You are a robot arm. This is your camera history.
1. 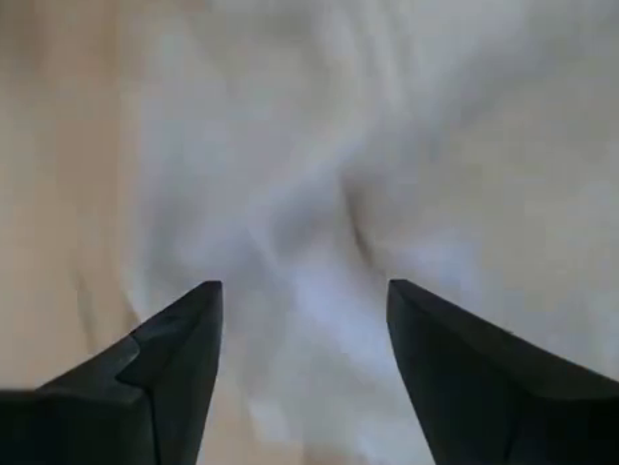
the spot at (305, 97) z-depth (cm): 19.4
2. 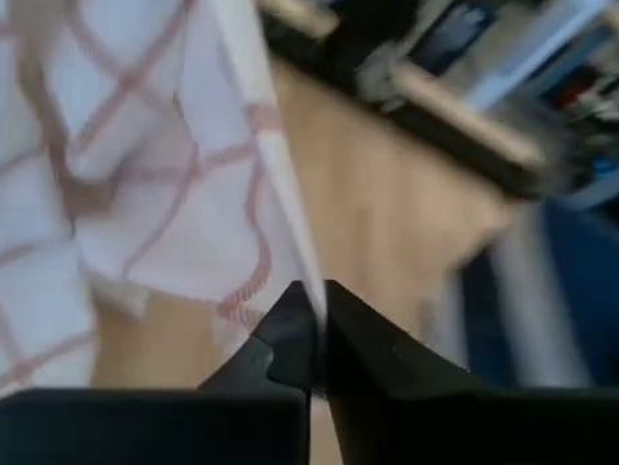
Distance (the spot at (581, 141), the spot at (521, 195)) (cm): 341.4
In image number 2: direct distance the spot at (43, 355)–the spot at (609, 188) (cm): 307.2
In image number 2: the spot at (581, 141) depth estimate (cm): 346.0
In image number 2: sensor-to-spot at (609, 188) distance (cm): 264.1
